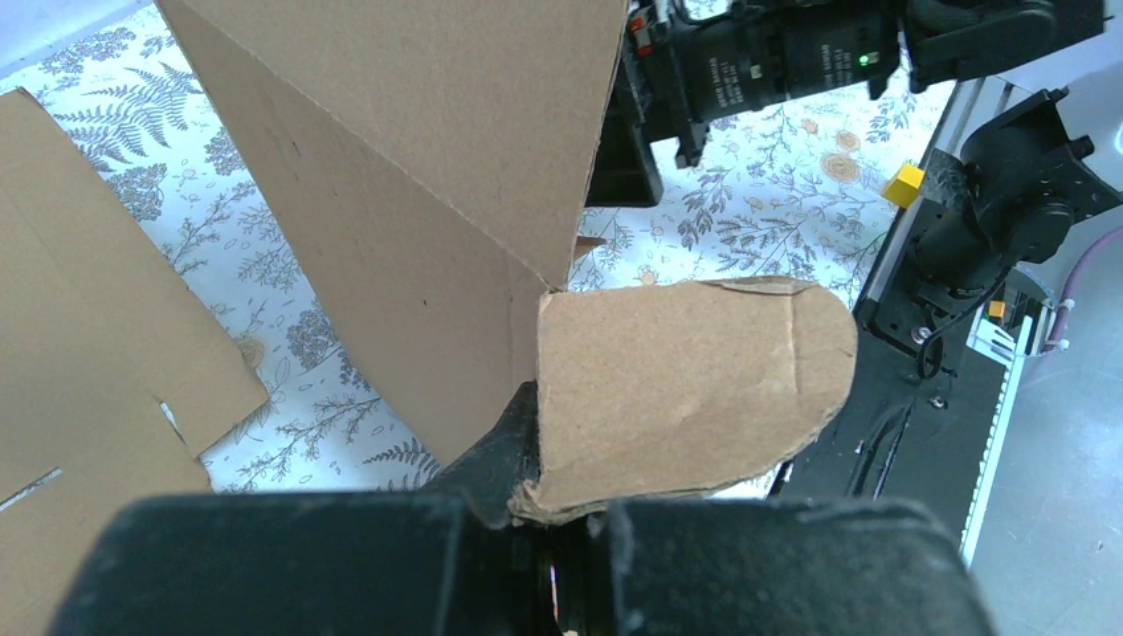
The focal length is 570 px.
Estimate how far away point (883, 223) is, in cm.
50.9
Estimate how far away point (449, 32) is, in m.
0.11
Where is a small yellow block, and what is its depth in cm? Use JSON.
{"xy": [902, 191], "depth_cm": 51.2}
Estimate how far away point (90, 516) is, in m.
0.33
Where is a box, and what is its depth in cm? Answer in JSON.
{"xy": [118, 351], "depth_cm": 37.6}
